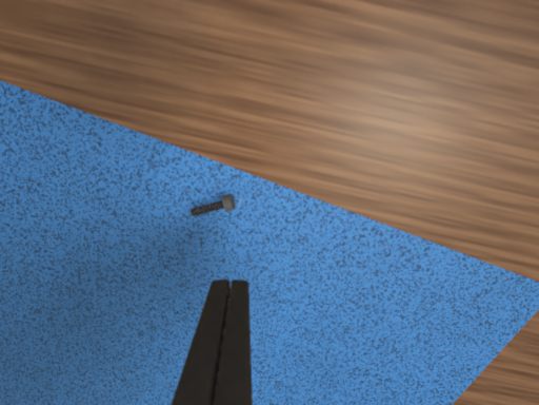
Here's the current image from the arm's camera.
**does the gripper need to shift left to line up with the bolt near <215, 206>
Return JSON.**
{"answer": true}

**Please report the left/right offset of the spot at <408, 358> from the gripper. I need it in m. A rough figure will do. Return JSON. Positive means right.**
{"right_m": 0.09}

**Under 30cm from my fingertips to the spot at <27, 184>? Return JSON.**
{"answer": true}

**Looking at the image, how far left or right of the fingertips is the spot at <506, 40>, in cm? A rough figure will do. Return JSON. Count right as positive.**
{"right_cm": 10}

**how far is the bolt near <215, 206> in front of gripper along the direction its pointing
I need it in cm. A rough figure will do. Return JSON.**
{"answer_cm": 4}

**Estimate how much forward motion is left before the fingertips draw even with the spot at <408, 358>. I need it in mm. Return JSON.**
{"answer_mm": 16}

